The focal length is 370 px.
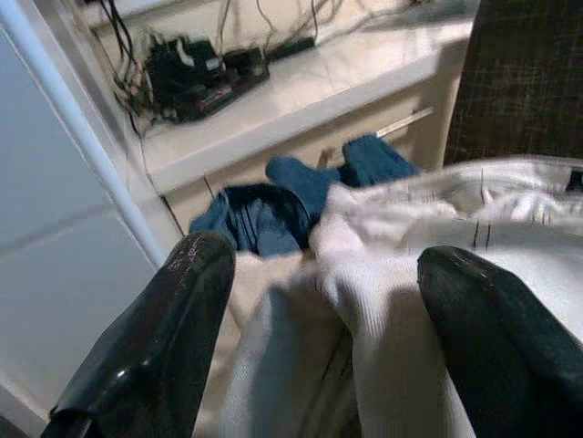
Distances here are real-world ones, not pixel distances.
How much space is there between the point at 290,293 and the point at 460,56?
61.7 cm

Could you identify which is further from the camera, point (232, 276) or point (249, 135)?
point (249, 135)

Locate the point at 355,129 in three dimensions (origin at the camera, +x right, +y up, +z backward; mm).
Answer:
(94, 136, -570)

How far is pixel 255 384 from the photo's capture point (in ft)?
0.35

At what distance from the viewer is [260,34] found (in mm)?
1015

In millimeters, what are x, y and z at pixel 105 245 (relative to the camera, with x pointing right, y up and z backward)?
(-127, -19, -248)

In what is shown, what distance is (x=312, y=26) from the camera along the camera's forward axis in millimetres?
1061

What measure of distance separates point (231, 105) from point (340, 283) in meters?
0.57

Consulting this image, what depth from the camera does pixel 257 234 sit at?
0.37 m

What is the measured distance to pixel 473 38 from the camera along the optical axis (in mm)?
520

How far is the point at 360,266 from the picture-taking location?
106mm

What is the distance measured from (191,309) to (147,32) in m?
1.01

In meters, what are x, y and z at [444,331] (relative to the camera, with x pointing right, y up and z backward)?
(0.034, -0.026, -0.085)

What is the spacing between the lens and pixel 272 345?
0.365 feet

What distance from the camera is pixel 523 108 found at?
18.86 inches

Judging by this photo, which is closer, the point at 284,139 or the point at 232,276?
the point at 232,276

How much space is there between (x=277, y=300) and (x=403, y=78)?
0.54 m

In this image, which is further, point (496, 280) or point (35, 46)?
point (35, 46)

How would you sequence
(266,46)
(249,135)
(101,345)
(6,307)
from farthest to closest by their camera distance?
1. (266,46)
2. (249,135)
3. (6,307)
4. (101,345)

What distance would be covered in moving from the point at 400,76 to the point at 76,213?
0.49m

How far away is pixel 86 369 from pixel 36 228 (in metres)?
0.21

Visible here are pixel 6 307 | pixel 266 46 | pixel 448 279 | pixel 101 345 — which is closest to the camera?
pixel 101 345

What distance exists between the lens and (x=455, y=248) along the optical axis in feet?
0.29
